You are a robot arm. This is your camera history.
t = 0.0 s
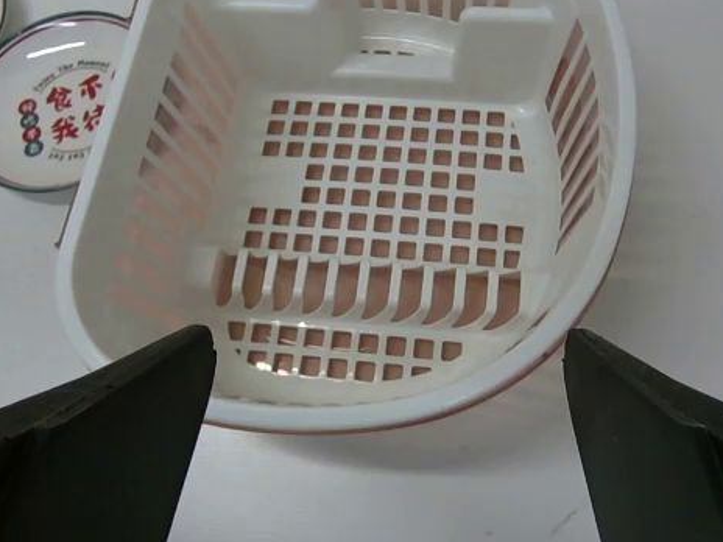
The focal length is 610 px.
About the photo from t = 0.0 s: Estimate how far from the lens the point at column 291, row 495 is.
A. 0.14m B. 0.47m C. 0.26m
B.

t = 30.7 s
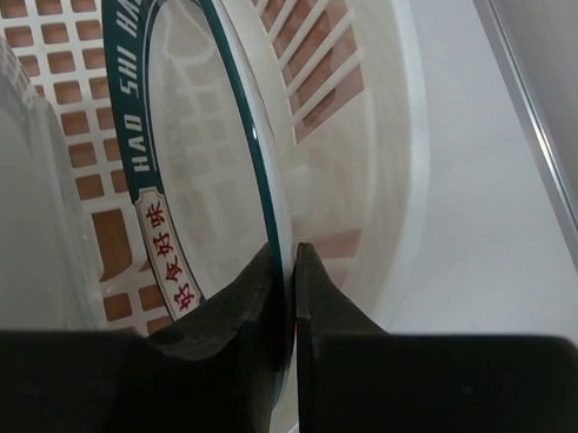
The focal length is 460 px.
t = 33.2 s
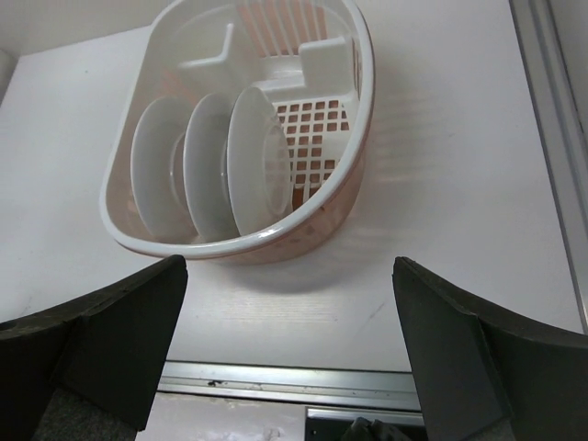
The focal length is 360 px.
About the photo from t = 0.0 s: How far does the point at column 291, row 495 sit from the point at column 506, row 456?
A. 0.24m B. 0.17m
B.

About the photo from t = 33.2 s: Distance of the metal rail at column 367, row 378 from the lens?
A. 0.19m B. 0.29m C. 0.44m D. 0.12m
C.

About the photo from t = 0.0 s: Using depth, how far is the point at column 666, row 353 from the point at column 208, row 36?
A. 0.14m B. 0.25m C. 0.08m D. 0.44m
D.

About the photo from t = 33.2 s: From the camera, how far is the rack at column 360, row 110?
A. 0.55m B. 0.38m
B.

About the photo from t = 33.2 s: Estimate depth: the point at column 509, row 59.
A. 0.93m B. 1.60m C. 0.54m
C.

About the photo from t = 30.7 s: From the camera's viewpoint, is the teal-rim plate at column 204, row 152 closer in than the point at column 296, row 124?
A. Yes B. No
A.

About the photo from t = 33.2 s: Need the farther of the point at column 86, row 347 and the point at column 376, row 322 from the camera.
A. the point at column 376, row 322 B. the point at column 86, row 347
A.

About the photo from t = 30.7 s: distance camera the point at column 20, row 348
0.03m.

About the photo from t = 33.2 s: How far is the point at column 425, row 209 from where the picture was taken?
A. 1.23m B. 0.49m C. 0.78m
B.

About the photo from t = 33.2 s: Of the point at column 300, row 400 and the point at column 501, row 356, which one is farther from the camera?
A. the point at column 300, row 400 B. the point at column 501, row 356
A.

